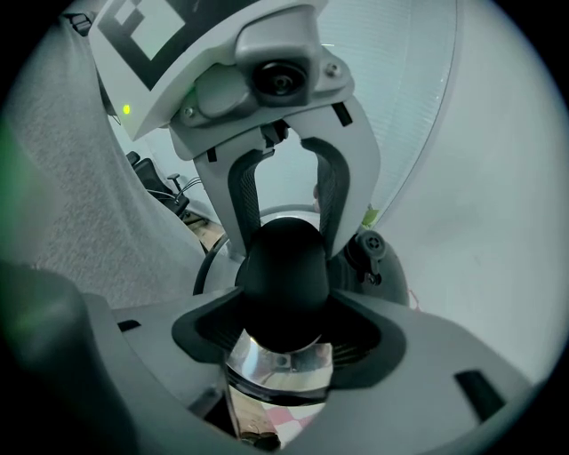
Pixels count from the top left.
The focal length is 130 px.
Depth-wise, of pixel <396, 184> and pixel <364, 165>, the nearer is pixel <364, 165>.
The scene depth at pixel <194, 204> is 147.3 cm.
Measured in 3D, the distance from pixel <386, 229> to pixel <396, 184> is 26.2 cm.
Given pixel <181, 182> and pixel <386, 229>, the farther one from the lens is pixel <181, 182>.
Of pixel <197, 219> and pixel <359, 298>, the shallower in depth is pixel <359, 298>.
